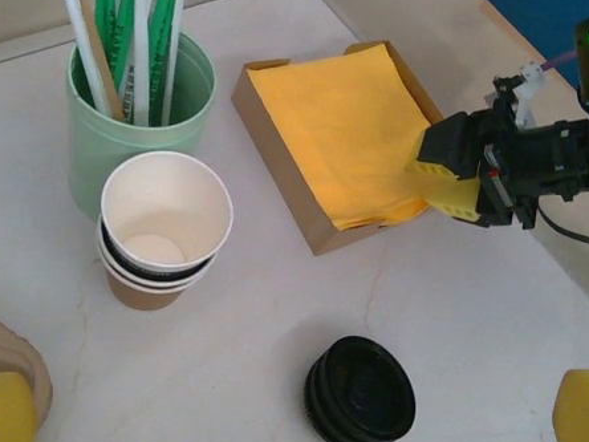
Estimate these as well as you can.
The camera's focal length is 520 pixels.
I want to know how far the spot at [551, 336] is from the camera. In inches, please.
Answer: 23.2 in
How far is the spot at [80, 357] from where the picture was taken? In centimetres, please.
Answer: 41.1 cm
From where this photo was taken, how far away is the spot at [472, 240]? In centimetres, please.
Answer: 61.3 cm
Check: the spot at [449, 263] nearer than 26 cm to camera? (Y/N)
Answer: N
